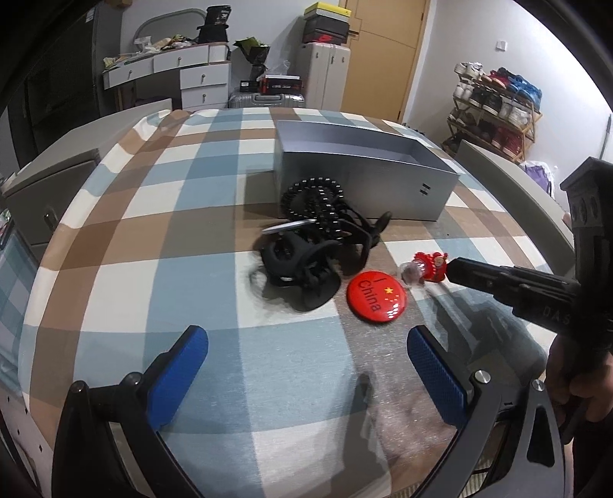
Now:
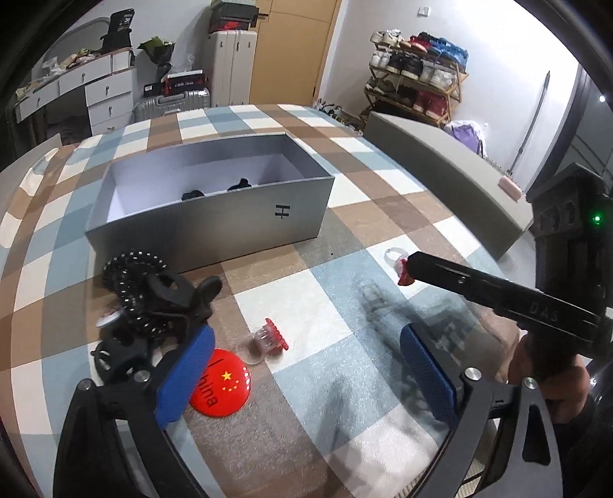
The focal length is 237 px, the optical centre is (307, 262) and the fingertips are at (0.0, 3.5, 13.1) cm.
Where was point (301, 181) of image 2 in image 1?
[439, 170]
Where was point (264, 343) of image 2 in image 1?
[419, 269]
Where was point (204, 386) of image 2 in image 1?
[369, 295]
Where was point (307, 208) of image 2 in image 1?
[438, 195]
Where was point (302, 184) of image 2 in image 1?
[440, 173]
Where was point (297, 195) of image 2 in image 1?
[435, 181]
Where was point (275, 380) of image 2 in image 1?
[418, 305]
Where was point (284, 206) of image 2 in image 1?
[427, 186]
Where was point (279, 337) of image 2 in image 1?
[430, 268]
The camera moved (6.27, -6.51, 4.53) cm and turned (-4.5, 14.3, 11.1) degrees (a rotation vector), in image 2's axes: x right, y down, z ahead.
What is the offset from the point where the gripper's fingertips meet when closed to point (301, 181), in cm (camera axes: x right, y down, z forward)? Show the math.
Same point in image 1: (439, 170)
Lens distortion: too large to triangulate
Depth: about 15.7 cm
Right of the camera: about -0.4 cm
Down from the camera: about -5.6 cm
Offset = (right, down, depth) - fingertips = (-0.4, -5.6, 15.7) - (0.0, 3.5, 13.1) = (-0.4, -9.1, 2.6) cm
Between the fingers? no
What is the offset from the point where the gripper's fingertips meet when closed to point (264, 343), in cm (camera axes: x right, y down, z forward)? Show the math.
Same point in image 1: (419, 269)
Lens distortion: small
Corrected for the turn = (419, 269) rotated by (4.5, -14.3, -11.1) degrees = (351, 236)
Shift in y = 236 - 343 = -107 px
Pixels from centre = 236 - 262 = -26 px
Depth = (focal length * move down - pixels from centre * move ahead) / shift = (237 * (-6.51) - (-26) * 4.53) / (-107) = (-1542.87 - (-117.78)) / (-107) = -1425.09 / (-107) = 13.3 cm
Right of the camera: about -2.5 cm
Down from the camera: about 4.8 cm
Offset = (right, down, depth) - fingertips = (-2.5, 4.8, 13.3) - (0.0, 3.5, 13.1) = (-2.5, 1.3, 0.2) cm
Between the fingers? maybe
